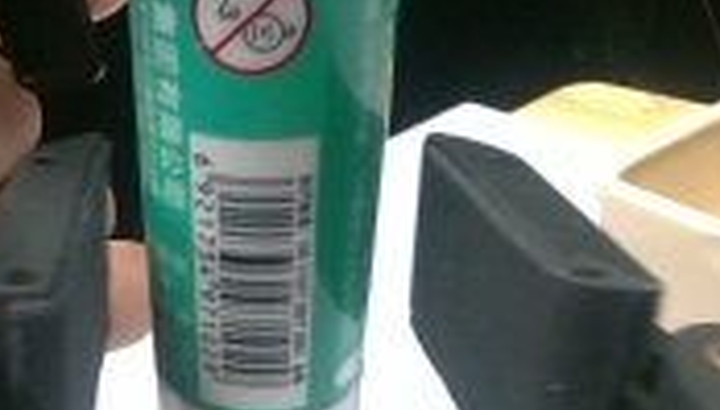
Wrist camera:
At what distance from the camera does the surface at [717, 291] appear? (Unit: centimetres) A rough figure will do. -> 28 cm
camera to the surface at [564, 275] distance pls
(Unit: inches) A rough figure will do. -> 3 in
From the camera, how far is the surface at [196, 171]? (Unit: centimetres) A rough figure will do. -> 8 cm
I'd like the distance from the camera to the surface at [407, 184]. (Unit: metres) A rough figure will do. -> 0.58 m
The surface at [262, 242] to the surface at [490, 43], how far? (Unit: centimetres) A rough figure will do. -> 152 cm
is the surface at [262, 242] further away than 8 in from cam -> no
